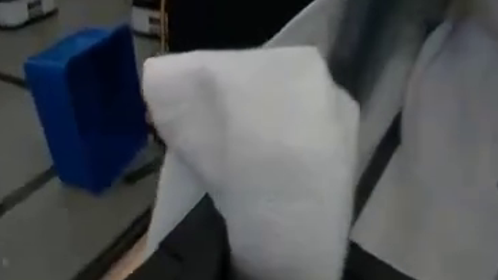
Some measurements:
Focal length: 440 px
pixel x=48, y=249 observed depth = 1.5 m.
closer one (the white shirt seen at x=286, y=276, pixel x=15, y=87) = The white shirt seen at x=286, y=276.
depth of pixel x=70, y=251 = 1.5 m.
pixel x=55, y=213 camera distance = 1.6 m.
